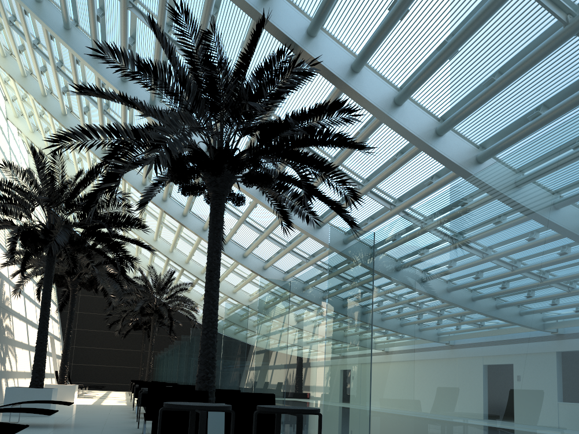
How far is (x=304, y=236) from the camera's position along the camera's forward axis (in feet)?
53.0

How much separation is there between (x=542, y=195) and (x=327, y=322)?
2388mm

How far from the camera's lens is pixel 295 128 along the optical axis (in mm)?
8866

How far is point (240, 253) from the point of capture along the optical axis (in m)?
20.6

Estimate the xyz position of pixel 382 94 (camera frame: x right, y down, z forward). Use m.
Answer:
(1.66, -2.14, 9.55)

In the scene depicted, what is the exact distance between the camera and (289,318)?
25.4ft

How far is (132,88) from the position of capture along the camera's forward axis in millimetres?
14671

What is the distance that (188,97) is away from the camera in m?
7.84

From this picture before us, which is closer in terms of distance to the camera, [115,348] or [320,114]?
[320,114]

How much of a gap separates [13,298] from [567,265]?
822 inches

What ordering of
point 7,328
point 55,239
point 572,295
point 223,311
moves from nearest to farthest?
point 572,295
point 55,239
point 7,328
point 223,311

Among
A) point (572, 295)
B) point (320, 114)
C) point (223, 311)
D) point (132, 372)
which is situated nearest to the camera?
point (572, 295)

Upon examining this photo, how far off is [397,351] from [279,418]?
1763mm

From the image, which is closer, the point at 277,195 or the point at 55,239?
the point at 277,195

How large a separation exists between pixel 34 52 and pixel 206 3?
1010 cm

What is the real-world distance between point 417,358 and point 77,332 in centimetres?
3519

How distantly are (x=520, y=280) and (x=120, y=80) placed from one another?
1354 centimetres

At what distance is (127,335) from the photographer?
1405 inches

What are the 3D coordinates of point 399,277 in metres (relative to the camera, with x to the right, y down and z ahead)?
(1.03, 0.57, 4.71)

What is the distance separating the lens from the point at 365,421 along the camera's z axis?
4.73 m

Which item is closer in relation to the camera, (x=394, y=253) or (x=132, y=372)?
(x=394, y=253)

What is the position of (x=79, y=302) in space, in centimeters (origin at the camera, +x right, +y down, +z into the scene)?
(-1498, 603, 3539)

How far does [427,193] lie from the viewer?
37.2 ft
